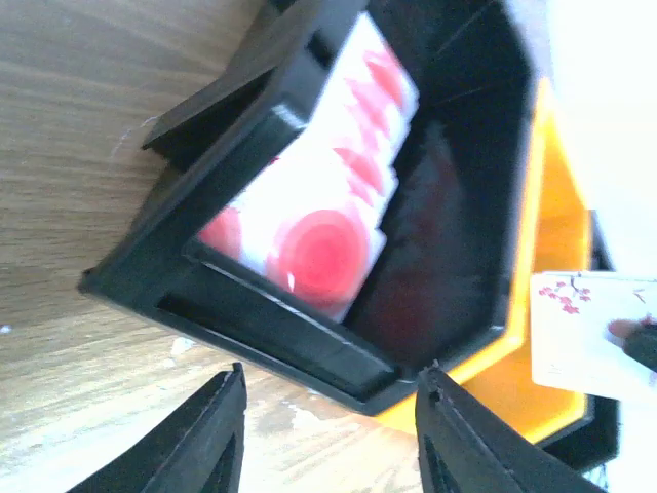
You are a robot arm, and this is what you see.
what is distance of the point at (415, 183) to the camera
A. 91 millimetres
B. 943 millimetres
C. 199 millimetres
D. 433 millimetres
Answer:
C. 199 millimetres
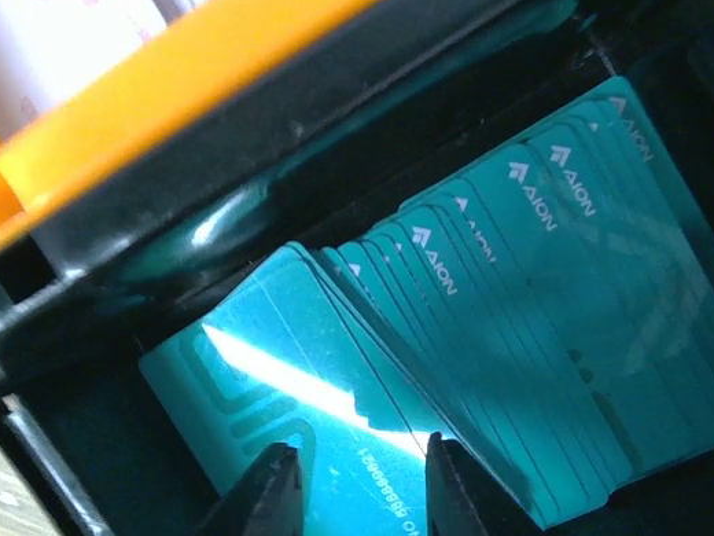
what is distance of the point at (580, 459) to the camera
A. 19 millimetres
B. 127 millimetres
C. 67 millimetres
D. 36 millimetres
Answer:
B. 127 millimetres
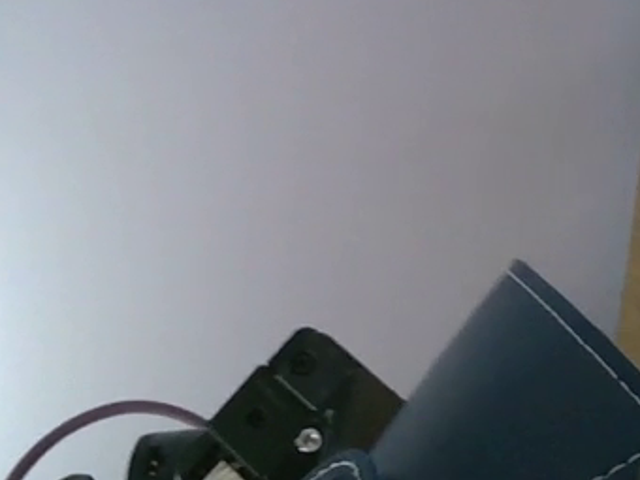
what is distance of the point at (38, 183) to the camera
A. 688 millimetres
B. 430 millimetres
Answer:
A. 688 millimetres
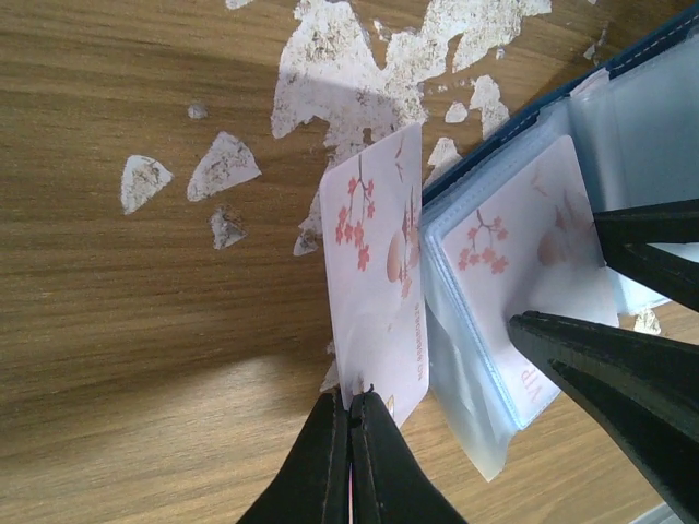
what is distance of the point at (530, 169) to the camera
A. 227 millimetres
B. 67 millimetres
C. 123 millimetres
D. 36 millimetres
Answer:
C. 123 millimetres
